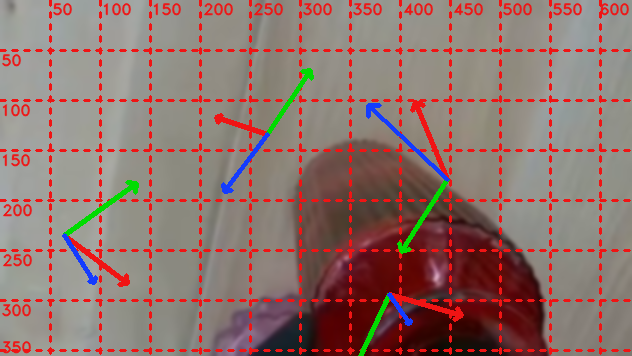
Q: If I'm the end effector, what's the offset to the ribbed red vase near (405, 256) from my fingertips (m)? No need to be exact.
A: 0.00 meters right, 0.02 meters up and 0.00 meters back, relative to the hand.
